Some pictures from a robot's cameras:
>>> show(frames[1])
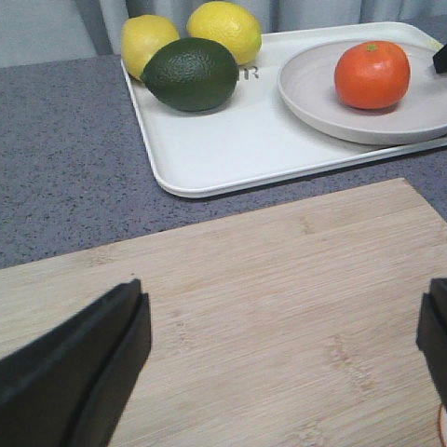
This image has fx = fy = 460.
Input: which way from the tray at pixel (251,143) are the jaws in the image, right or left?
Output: right
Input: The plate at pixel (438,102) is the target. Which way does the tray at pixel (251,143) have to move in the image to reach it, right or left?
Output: right
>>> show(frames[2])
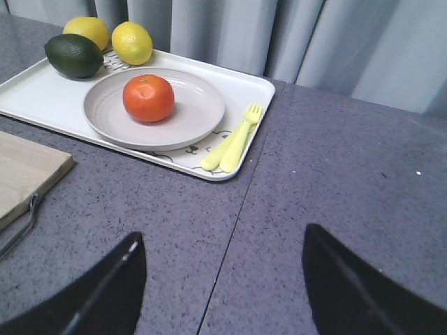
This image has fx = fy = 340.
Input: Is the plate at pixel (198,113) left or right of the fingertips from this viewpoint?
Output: left
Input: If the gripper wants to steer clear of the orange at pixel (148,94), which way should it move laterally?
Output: right
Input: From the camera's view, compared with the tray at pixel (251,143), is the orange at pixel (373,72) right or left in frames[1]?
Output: right
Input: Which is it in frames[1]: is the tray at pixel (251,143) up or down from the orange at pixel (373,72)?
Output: down
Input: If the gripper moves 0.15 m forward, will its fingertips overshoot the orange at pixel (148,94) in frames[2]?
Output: no
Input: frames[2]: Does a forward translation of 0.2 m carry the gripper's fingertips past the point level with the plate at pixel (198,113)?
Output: no
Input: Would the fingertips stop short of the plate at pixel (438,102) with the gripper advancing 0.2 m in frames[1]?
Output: yes
